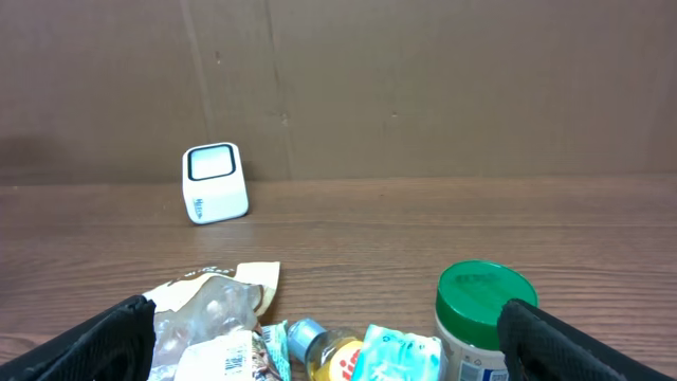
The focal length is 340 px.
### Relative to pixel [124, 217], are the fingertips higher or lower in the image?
lower

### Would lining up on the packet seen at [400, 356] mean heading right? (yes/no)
yes

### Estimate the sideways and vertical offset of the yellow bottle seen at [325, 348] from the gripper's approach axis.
left by 0.8cm and down by 14.8cm

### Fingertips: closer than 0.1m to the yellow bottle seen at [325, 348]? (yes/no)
no

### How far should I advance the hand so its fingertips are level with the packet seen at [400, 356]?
about 7.7cm

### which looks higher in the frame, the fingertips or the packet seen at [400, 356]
the fingertips

